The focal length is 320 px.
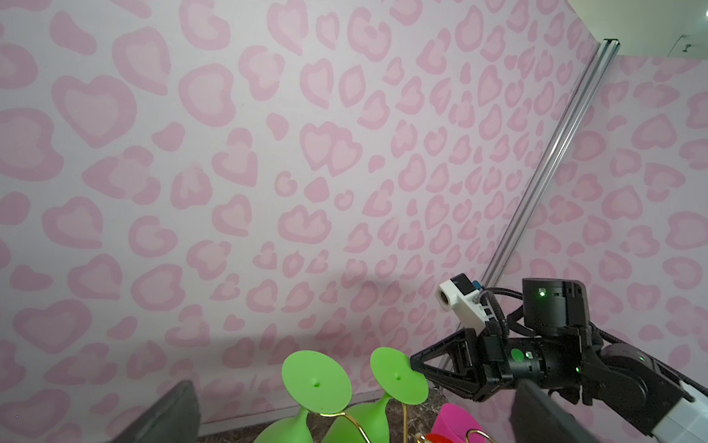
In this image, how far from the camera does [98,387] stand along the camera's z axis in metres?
0.470

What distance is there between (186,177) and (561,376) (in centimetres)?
52.7

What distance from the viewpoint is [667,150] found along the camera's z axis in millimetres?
688

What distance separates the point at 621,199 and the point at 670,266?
154mm

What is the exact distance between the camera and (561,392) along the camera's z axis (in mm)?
411

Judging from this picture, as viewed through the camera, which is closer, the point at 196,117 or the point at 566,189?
the point at 196,117

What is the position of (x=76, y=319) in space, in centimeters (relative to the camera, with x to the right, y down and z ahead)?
(-36.3, 11.9, 42.3)

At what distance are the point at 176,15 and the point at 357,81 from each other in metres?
0.256

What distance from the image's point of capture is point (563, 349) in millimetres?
406

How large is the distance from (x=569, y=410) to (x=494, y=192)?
49.8 centimetres

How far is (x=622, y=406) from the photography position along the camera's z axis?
343 millimetres

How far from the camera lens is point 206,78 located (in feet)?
1.318

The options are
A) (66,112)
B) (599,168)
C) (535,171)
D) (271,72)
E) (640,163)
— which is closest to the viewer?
(66,112)

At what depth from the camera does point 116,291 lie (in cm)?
43.6

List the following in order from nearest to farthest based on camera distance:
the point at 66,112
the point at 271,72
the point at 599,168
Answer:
1. the point at 66,112
2. the point at 271,72
3. the point at 599,168

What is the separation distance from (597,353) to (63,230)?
0.641 meters

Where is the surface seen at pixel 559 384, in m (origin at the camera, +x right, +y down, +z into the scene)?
(0.247, 0.183, 0.396)

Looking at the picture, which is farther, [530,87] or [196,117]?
[530,87]

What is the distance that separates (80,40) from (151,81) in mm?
68

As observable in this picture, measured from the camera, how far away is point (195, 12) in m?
0.371

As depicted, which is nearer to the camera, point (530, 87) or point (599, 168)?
point (530, 87)

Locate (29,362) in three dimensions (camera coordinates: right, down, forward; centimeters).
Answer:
(-41.4, 16.8, 41.2)

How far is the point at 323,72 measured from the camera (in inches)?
18.82
